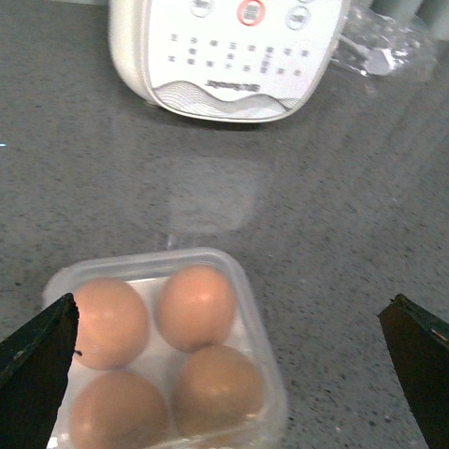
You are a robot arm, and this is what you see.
The box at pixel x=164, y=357 sideways from the fingers: how far? Left: 2.4 centimetres
